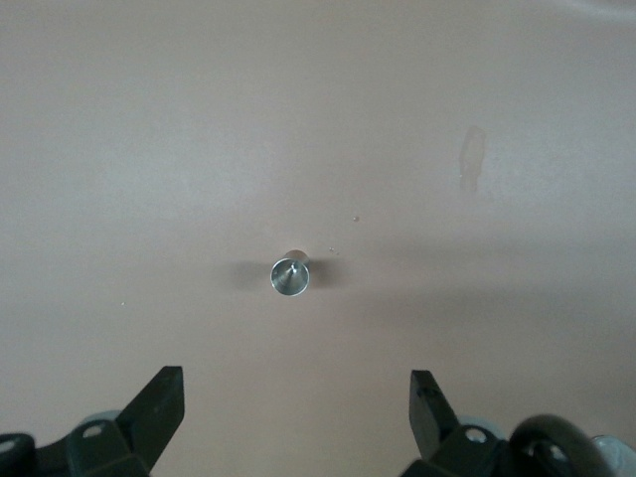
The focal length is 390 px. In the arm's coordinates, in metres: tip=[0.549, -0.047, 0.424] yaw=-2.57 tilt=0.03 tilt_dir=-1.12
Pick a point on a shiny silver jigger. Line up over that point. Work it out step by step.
Shiny silver jigger: pixel (290, 272)
Spot straight below the gripper: (314, 267)
Error right in the image ≈ -0.031 m
Error up in the image ≈ 0.002 m
Image right, in the arm's axes = (cos(yaw), sin(yaw)) = (cos(-2.57), sin(-2.57)) = (-0.841, -0.541)
Image up, in the arm's axes = (-sin(yaw), cos(yaw)) = (0.541, -0.841)
Move = error right × image right + error up × image up = -0.031 × (-0.841, -0.541) + 0.002 × (0.541, -0.841) = (0.027, 0.015) m
Target = tip + move = (0.549, -0.047) + (0.027, 0.015) = (0.576, -0.032) m
Length of the move = √(0.027² + 0.015²) = 0.031 m
Lined up already (within 0.02 m)? 0.031 ≥ 0.02, so no
